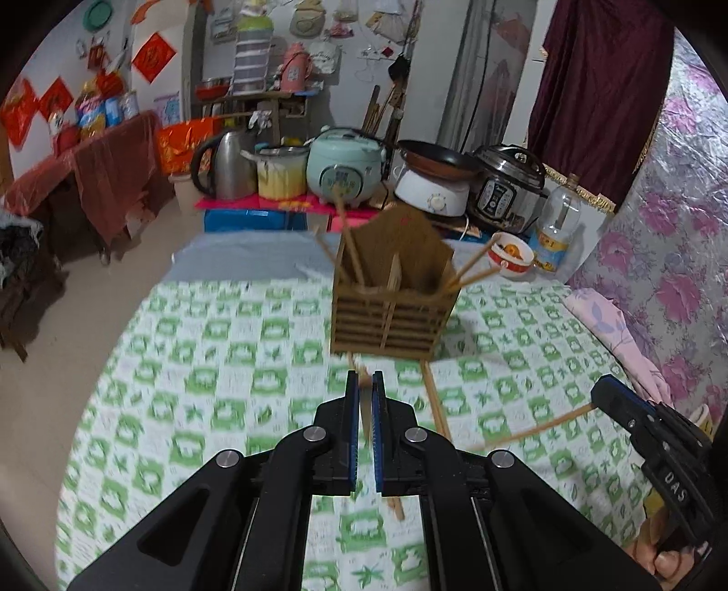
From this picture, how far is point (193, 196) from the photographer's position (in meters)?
1.42

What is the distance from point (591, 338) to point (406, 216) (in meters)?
0.51

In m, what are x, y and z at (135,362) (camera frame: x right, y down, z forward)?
(-0.335, 0.077, 0.301)

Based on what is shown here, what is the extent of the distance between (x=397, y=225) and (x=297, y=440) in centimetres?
28.8

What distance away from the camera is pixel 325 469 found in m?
0.07

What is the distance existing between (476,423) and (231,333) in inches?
14.13

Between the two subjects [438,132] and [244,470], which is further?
[438,132]

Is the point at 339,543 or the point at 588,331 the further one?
the point at 588,331

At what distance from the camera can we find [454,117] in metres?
1.65

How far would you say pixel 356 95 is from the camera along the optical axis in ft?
5.45

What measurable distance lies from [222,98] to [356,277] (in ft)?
6.02

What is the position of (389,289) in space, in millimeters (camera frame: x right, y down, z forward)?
(27, -22, 310)

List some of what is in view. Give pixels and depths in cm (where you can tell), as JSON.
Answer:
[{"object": "single chopstick", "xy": [364, 412]}, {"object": "wooden slatted chopstick holder", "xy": [391, 314], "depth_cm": 33.0}, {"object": "steel kettle", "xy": [225, 168], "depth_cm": 66.8}, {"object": "pressure cooker", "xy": [510, 187], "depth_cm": 67.5}, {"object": "red-and-white bowl", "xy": [512, 255], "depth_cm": 61.5}, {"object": "pale green rice cooker", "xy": [344, 171], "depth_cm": 65.8}]

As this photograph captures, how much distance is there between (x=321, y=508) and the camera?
224 millimetres

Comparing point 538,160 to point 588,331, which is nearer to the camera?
point 588,331

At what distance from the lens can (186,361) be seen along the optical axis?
1.069 feet

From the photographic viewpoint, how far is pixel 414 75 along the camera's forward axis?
55.93 inches

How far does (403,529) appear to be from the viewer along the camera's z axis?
214 millimetres
